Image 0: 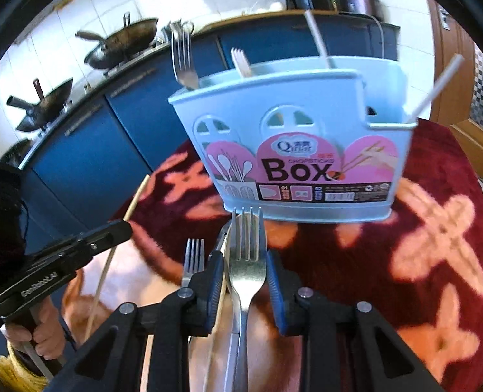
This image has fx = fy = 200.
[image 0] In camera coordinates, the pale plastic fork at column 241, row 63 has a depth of 13.8 cm.
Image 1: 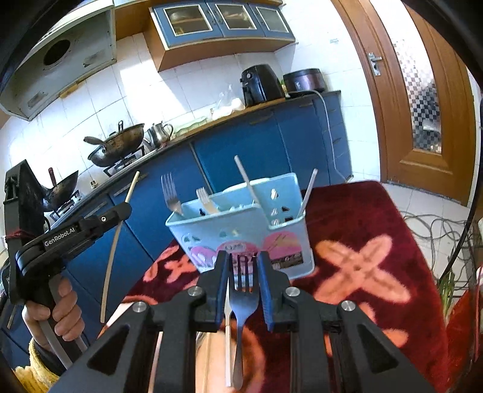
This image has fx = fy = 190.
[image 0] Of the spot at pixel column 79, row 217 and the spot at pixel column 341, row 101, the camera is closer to the spot at pixel column 341, row 101.
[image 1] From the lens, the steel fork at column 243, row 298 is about 11.1 cm away.
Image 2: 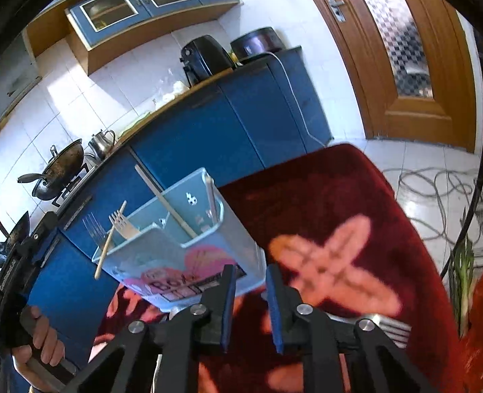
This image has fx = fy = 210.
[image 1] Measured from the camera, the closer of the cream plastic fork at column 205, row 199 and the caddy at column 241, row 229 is the caddy.
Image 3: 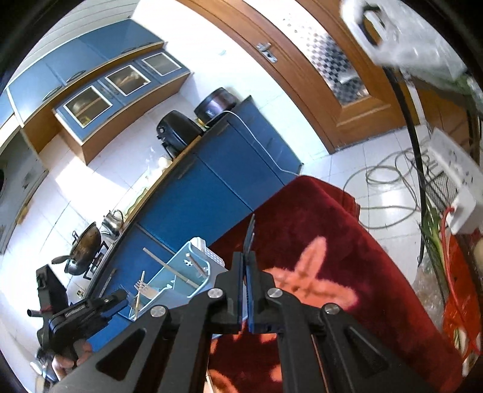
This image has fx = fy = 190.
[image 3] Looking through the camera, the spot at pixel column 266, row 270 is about 31.0 cm away.
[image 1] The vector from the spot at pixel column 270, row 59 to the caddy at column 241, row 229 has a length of 177.9 cm.
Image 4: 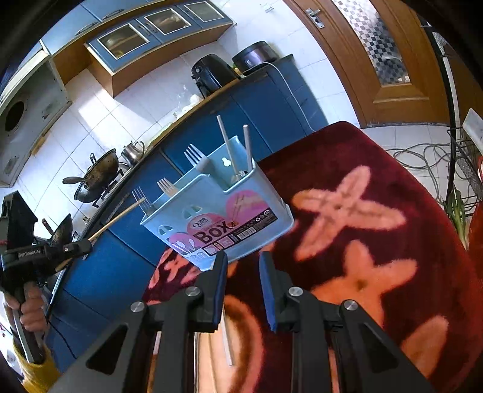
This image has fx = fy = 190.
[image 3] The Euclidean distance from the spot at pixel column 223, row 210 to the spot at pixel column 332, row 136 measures 105.6 cm.
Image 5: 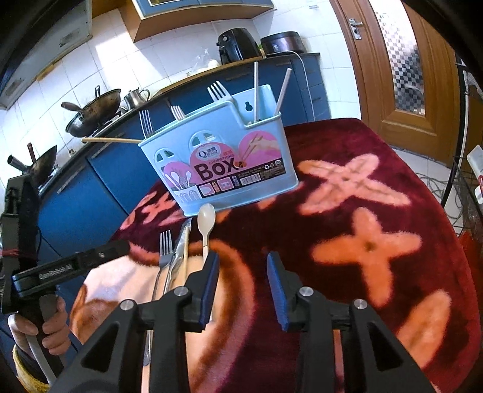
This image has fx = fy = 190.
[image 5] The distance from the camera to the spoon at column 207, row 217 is 24.8 cm.
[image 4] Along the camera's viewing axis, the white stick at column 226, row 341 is 17.7 cm out.
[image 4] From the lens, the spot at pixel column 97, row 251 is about 56.0 cm away.
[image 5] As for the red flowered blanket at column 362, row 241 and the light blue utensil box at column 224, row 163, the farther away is the light blue utensil box.
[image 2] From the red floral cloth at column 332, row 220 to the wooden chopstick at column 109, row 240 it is 28.9 cm.
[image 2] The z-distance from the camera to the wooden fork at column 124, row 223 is 23.2 cm.
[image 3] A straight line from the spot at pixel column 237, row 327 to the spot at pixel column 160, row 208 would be 79.6 cm long.
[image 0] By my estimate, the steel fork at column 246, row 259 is 11.8 cm from the camera.
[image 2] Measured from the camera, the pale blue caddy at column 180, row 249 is 19.1 cm away.
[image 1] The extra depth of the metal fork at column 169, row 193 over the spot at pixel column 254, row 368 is 12.5 cm.
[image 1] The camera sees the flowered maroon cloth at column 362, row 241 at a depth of 26.1 cm.
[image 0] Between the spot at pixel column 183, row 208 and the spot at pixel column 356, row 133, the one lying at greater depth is the spot at pixel column 183, row 208.
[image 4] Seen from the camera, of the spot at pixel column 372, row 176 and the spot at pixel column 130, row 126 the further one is the spot at pixel column 130, row 126.
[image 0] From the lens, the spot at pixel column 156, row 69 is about 45.6 cm away.
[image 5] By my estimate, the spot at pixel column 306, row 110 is 111.2 cm from the camera.
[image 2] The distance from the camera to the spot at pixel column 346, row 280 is 18.0 cm.
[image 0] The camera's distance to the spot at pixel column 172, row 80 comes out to 49.8 cm.
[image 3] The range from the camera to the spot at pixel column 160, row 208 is 77.2 cm.
